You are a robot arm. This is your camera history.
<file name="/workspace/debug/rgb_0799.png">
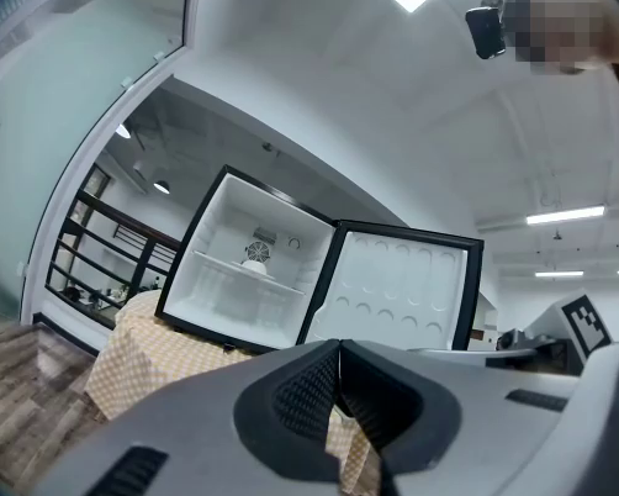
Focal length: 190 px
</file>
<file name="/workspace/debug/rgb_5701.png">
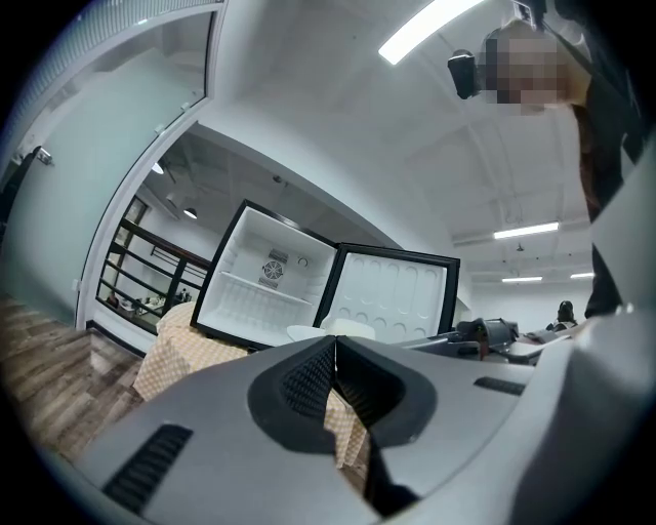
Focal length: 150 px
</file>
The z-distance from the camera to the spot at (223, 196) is 126.1 inches.
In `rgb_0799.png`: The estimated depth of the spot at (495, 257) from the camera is 143.8 inches.
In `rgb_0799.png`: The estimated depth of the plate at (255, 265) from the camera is 23.1 inches.
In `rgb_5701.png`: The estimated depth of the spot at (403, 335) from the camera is 16.0 inches.
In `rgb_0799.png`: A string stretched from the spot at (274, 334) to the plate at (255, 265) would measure 9.5 inches.
